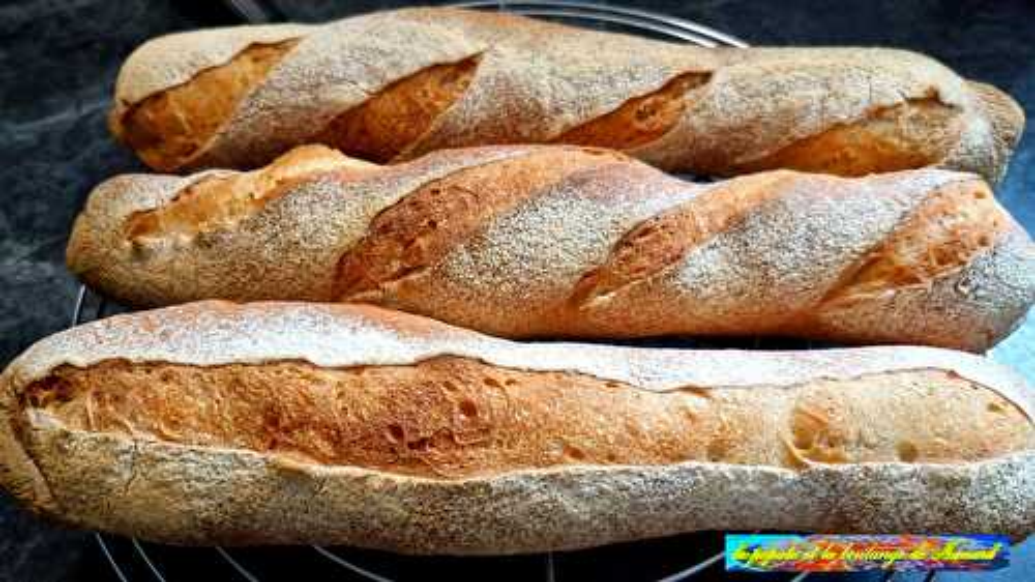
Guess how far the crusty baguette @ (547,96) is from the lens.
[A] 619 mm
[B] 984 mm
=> A
